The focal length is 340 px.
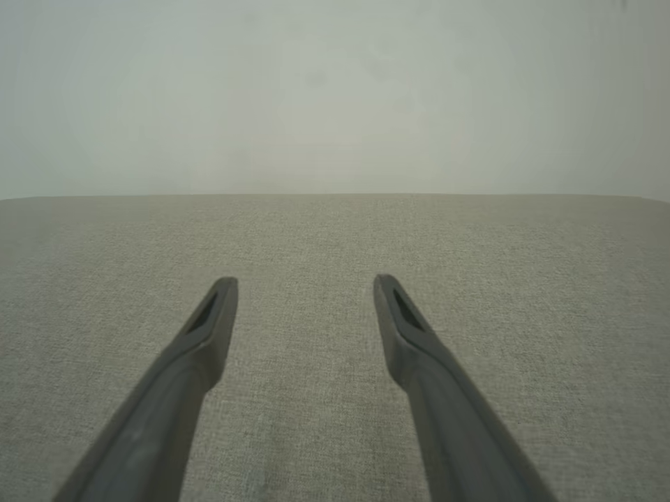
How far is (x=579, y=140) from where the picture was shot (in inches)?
19.92

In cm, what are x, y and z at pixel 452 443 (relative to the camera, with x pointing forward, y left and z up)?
(6.1, -2.2, -3.5)

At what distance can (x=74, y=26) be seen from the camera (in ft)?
1.705

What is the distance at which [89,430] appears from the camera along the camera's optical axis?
0.168 metres

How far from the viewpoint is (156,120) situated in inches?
22.67

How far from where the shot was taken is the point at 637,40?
0.436 metres

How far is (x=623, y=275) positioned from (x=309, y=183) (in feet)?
1.454

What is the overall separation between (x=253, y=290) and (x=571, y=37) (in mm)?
501

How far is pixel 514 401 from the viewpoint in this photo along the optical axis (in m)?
0.175

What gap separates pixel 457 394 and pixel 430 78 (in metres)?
0.515

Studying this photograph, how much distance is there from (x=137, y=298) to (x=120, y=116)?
0.476 m

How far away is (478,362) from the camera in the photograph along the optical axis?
19.5cm

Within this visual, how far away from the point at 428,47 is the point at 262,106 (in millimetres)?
250

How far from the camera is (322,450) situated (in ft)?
0.517

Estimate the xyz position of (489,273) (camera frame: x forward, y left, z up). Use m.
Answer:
(0.263, -0.116, -0.017)

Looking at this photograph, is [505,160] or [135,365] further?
[505,160]

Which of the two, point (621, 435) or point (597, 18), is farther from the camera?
point (597, 18)

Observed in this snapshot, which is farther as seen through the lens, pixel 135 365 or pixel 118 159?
pixel 118 159

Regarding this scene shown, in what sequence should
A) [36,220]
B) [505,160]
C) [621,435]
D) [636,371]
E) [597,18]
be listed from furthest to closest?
[505,160], [597,18], [36,220], [636,371], [621,435]

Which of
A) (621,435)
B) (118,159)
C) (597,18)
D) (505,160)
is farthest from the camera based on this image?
(118,159)

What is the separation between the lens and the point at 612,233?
0.318 m

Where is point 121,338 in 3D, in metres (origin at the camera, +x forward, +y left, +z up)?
(0.216, 0.142, -0.058)

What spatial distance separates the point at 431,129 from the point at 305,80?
0.653 ft
